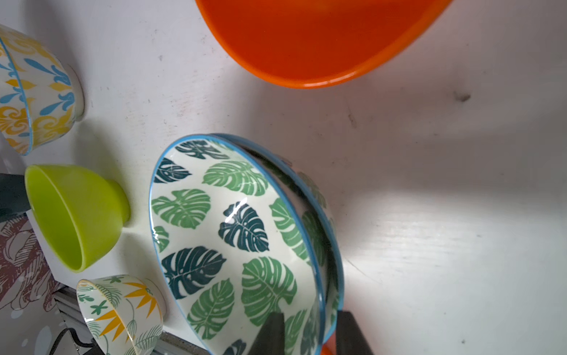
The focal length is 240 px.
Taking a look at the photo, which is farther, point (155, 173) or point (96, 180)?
point (96, 180)

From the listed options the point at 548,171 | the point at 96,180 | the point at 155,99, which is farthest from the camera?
the point at 96,180

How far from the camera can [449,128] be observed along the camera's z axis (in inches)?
4.36

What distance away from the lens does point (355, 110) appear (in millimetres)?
134

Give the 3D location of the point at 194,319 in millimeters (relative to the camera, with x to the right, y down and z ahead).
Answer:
(-53, 80, 152)

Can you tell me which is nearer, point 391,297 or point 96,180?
point 391,297

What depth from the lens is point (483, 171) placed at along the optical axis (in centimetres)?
10.7

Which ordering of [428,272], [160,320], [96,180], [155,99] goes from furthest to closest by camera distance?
[160,320], [96,180], [155,99], [428,272]

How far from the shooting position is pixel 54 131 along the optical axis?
27.4 centimetres

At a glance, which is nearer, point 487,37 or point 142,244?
point 487,37

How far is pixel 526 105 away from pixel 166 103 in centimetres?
23.9

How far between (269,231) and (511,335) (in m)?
0.145

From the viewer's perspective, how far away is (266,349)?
7.2 centimetres

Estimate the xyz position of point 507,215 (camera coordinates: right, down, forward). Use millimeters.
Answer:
(107, 17, 105)

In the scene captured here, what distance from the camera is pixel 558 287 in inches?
3.94

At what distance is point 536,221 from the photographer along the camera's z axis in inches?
3.93

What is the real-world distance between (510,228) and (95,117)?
1.233 ft

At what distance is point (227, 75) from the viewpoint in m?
0.178

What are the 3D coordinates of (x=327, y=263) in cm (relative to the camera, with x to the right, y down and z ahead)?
(1.7, 3.0, 9.0)

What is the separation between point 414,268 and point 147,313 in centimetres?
29.1

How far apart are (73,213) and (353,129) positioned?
0.262 m

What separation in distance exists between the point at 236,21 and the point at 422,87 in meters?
0.089

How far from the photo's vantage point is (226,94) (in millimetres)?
183
